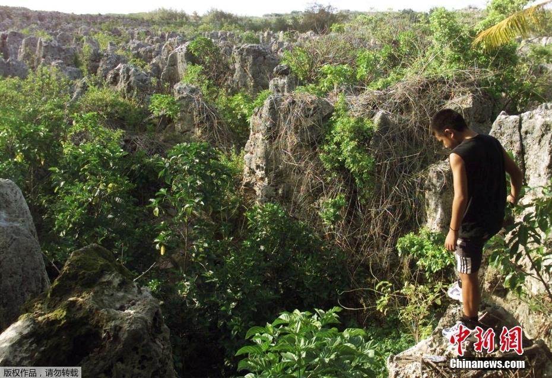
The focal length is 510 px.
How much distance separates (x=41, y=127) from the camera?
655cm

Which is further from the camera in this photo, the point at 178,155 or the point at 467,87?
the point at 467,87

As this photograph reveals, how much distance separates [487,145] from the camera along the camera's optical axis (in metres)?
3.38

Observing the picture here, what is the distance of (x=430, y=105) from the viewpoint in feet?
23.2

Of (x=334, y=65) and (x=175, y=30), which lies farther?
(x=175, y=30)

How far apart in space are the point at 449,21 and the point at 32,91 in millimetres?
7589

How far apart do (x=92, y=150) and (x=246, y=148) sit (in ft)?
7.82

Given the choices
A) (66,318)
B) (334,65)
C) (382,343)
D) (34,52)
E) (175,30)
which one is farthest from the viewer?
(175,30)

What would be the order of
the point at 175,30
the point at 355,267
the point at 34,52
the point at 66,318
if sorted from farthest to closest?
the point at 175,30, the point at 34,52, the point at 355,267, the point at 66,318

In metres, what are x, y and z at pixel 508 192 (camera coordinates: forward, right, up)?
(4.06, 1.85, -0.03)

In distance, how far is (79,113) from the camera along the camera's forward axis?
8.63 m

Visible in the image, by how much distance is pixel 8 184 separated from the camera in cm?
469

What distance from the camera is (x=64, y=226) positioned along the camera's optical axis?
18.4ft

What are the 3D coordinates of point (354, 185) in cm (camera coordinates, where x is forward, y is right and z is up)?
(703, 108, 5)

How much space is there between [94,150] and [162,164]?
0.97 metres

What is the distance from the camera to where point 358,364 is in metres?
3.16

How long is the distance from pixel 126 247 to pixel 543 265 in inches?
159

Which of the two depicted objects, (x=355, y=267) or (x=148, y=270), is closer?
(x=148, y=270)

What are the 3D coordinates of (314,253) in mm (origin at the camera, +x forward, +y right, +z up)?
(6336, 475, -803)

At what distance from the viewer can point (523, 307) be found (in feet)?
15.8

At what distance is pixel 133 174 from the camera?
7695 mm

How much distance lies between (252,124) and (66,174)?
9.29ft

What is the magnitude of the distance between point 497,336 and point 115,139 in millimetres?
5317
